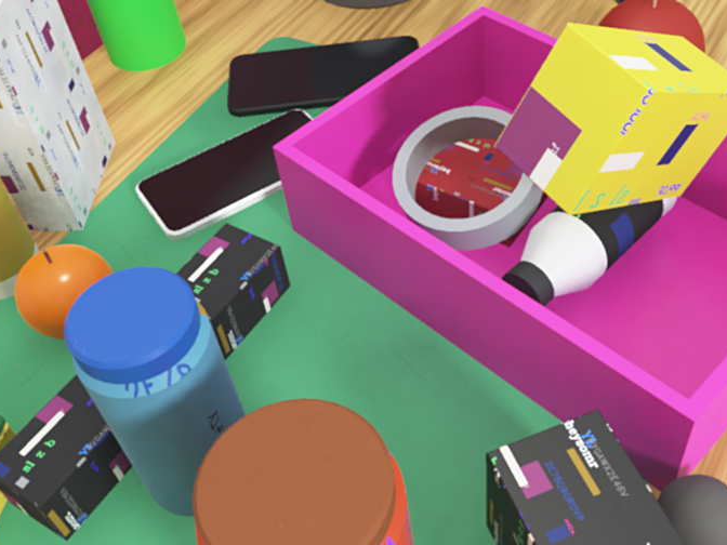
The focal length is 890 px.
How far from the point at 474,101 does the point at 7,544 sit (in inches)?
17.21

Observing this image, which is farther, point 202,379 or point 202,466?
point 202,379

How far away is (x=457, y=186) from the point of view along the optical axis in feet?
1.899

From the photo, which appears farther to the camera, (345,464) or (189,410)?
(189,410)

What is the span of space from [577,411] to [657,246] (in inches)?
5.92

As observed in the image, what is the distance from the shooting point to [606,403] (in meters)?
0.445

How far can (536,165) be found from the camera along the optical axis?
17.94 inches

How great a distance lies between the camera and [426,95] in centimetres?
63.1

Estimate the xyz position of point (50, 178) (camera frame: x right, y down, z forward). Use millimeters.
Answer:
(-208, -62, 597)

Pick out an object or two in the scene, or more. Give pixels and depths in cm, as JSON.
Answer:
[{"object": "box", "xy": [26, 103], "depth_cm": 55.9}, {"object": "jar", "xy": [154, 376], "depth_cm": 38.4}, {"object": "phone", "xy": [309, 75], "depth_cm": 71.6}]

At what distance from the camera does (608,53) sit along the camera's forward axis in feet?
1.383

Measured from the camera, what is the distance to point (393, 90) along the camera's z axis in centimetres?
60.0

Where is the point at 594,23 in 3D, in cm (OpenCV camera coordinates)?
(19.5, -21.1, 74.0)

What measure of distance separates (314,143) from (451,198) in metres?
0.096

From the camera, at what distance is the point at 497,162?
59.0 cm

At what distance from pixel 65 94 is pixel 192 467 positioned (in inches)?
11.94

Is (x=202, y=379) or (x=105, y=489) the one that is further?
(x=105, y=489)

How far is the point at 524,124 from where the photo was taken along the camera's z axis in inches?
18.00
